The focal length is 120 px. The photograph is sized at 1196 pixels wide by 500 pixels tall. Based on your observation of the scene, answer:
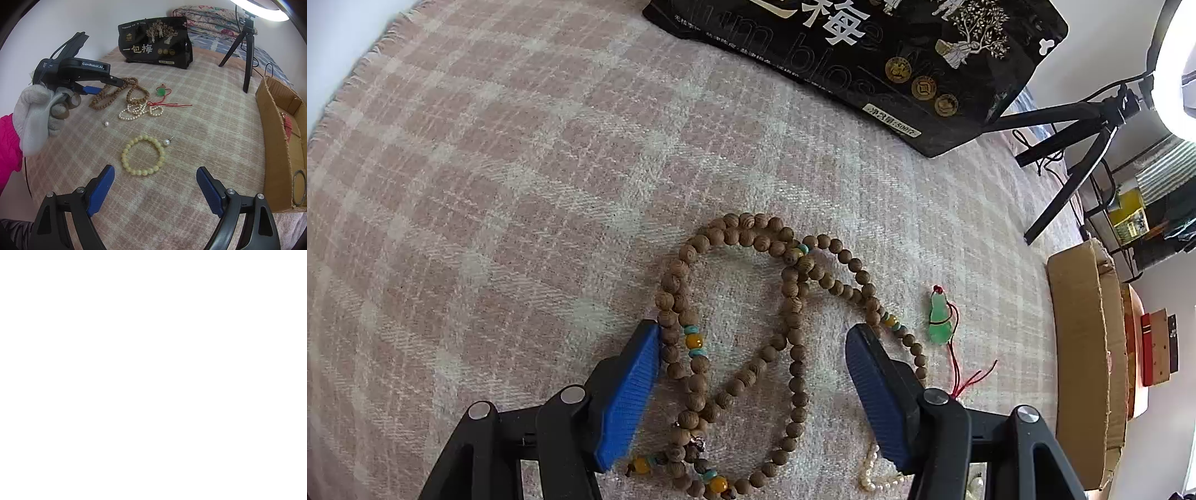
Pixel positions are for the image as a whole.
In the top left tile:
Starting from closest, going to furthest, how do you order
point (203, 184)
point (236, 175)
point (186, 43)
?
point (203, 184)
point (236, 175)
point (186, 43)

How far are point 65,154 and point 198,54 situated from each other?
49.5 cm

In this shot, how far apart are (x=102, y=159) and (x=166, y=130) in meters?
0.108

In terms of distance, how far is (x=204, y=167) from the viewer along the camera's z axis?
0.102 meters

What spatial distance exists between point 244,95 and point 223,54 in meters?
0.282

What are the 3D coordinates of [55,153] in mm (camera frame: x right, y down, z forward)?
(-218, 42, 188)

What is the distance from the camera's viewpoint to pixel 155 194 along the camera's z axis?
130 mm

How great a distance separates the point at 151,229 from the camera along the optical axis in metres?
0.105

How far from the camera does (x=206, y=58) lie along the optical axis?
319 mm

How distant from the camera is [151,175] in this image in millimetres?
144

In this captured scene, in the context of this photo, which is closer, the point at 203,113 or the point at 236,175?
the point at 236,175

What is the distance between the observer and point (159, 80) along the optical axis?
0.256 metres

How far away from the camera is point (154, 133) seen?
0.585 feet

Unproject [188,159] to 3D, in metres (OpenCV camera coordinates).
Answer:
(0.045, 0.034, 0.148)

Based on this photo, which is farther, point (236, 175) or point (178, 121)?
point (178, 121)

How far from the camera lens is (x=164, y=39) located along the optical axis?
240 millimetres

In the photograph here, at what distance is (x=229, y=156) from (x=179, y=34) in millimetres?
289
